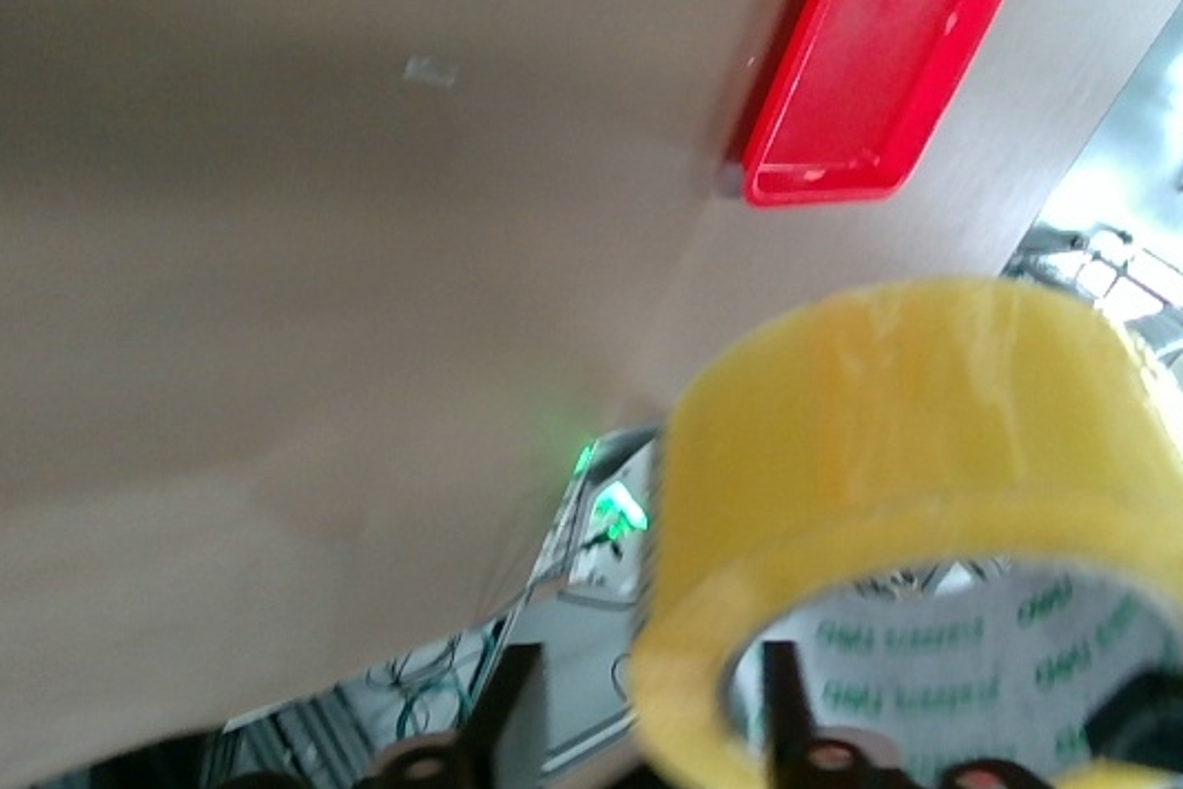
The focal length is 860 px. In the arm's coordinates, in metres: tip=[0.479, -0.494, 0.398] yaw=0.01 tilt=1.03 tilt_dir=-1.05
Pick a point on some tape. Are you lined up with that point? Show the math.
Tape: at (896, 433)
Where the gripper would land if lowered straight down: (635, 663)
Error right in the picture ≈ 0.057 m
Error up in the picture ≈ 0.034 m
Picture right, in the arm's axes = (cos(yaw), sin(yaw)) = (cos(0.01), sin(0.01)) = (1.000, 0.010)
Picture up, in the arm's axes = (-sin(yaw), cos(yaw)) = (-0.010, 1.000)
Move = error right × picture right + error up × picture up = 0.057 × (1.000, 0.010) + 0.034 × (-0.010, 1.000) = (0.057, 0.035) m
Target = tip + move = (0.479, -0.494) + (0.057, 0.035) = (0.536, -0.459) m
Length of the move = √(0.057² + 0.035²) = 0.067 m
Lined up (within 0.02 m)? 0.067 ≥ 0.02, so no
